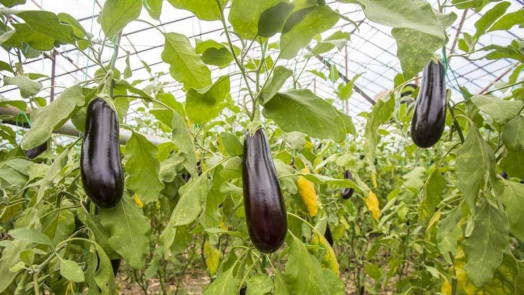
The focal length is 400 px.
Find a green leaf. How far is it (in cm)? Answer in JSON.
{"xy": [305, 115], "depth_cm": 70.6}
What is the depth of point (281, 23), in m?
0.627
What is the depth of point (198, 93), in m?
0.764
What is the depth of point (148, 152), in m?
0.824
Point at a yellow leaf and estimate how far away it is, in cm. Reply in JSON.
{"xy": [308, 193], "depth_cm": 98.3}
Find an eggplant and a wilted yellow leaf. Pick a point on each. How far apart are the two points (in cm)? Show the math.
Eggplant: pixel (262, 195), depth ≈ 61.0 cm
Wilted yellow leaf: pixel (211, 257), depth ≈ 114.0 cm
Offset in the image plane ≈ 28.0 cm
Depth offset = 114.0 − 61.0 = 53.0 cm
Straight-line distance = √(offset in the image plane² + depth offset²) = √(28.0² + 53.0²) = 59.9 cm
